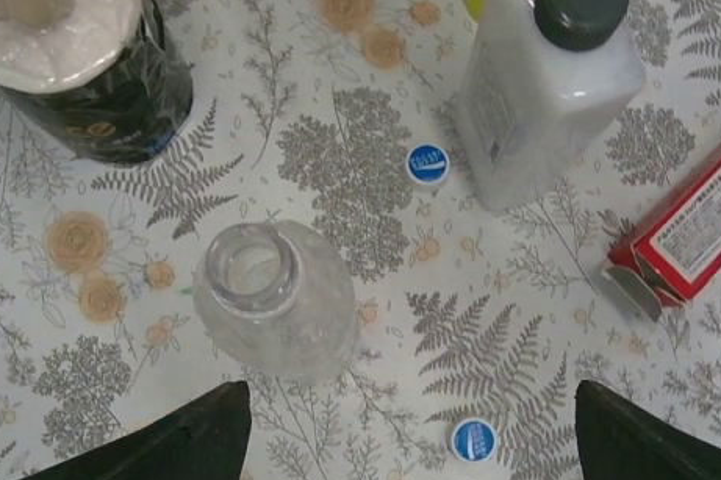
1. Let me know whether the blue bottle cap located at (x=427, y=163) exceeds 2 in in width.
No
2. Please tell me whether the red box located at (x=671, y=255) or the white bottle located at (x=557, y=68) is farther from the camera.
red box
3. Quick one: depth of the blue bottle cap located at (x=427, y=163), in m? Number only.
0.395
